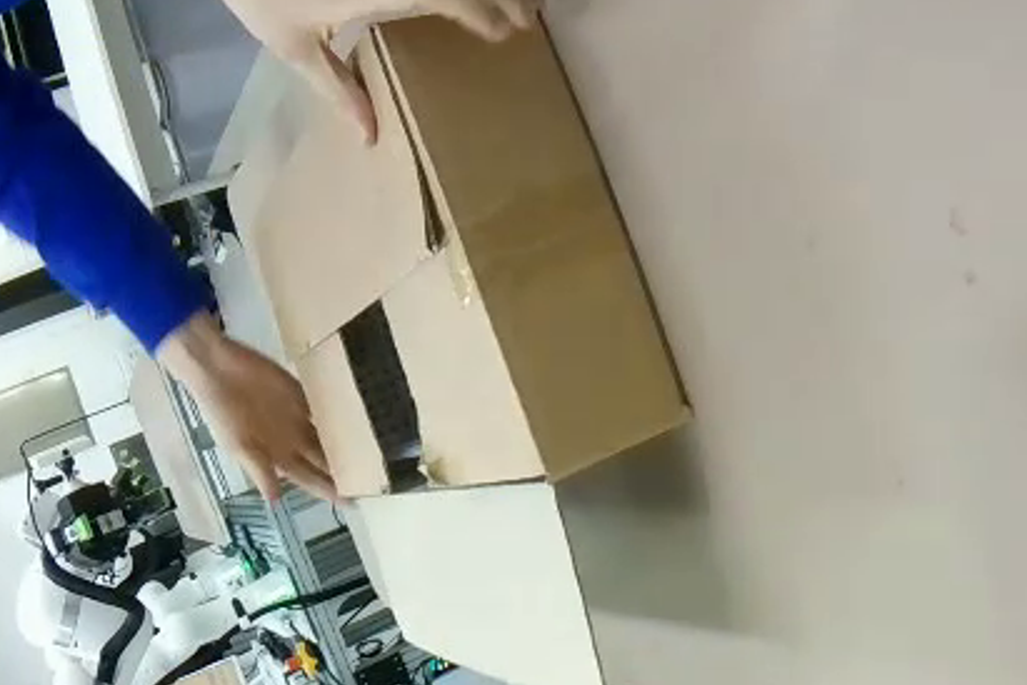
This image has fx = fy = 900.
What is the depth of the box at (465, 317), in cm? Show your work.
True size ≈ 24.3 cm
Edges: (367, 39), (522, 478)
Size in pixels = sqrt((522 - 367)^2 + (478 - 39)^2) = 466 px
Distance = focal length * true size / size in pixels = 900 * 24.3 / 466 = 46.9 cm
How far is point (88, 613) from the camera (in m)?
1.021
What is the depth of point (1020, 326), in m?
0.293
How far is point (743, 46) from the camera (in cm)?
35.4
